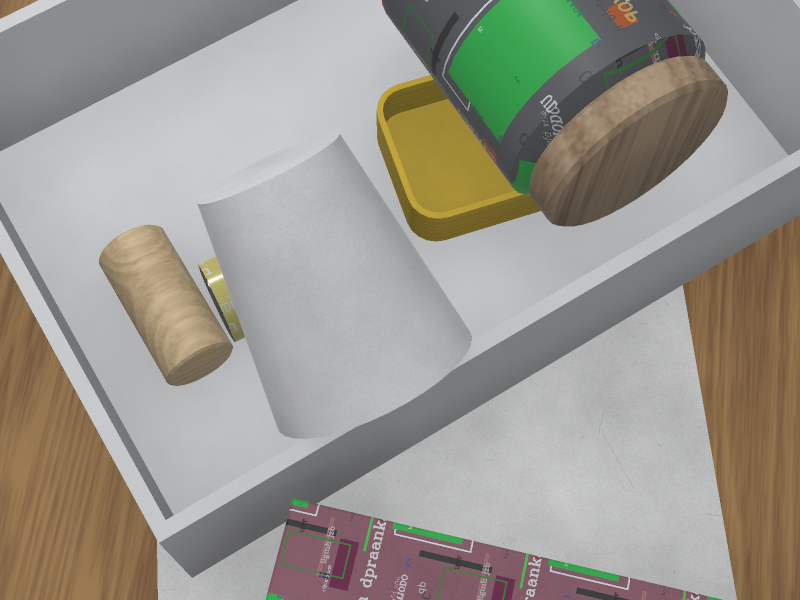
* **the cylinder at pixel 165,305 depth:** 0.476 m
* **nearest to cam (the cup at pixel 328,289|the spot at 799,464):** the cup at pixel 328,289
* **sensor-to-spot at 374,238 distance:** 0.403 m
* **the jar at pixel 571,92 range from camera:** 0.426 m
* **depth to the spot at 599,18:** 0.430 m
